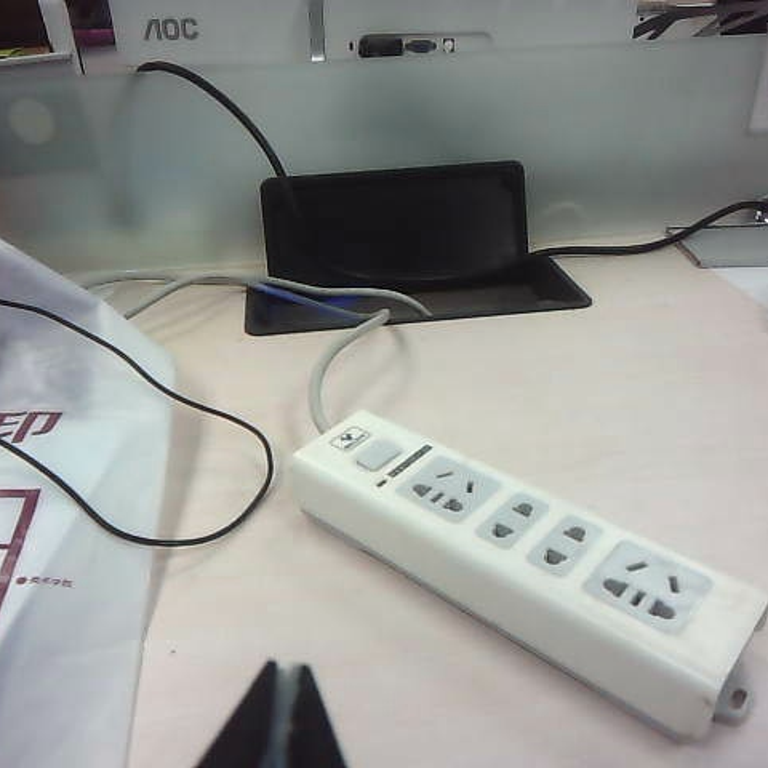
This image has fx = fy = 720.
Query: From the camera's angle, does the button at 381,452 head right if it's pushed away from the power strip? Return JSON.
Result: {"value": "no"}
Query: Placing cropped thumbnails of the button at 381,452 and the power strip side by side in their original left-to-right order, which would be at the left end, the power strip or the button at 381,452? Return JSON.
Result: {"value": "the button"}
